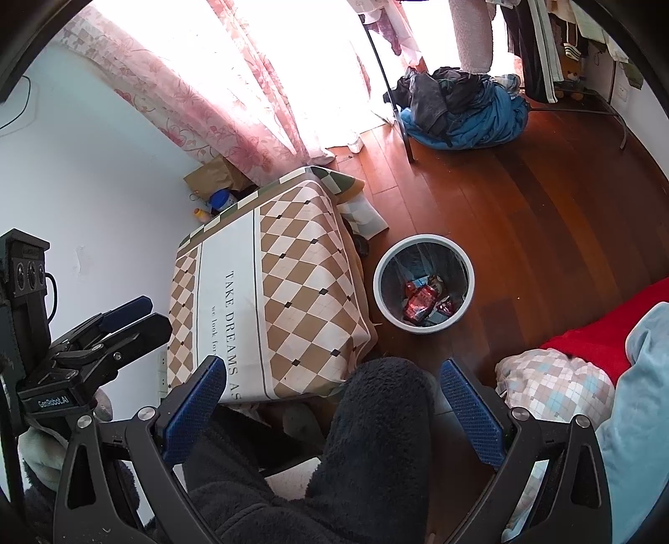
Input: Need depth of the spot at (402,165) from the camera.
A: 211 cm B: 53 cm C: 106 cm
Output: C
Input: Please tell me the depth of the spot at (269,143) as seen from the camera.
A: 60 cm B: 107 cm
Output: B
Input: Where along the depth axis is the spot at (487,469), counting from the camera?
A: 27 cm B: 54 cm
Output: B
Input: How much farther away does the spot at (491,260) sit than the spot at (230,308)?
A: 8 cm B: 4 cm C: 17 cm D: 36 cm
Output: C
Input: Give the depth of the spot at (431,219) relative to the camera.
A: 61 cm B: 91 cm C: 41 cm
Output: B
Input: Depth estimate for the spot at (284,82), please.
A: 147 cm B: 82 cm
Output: B
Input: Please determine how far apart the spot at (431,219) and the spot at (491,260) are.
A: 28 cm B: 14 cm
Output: A
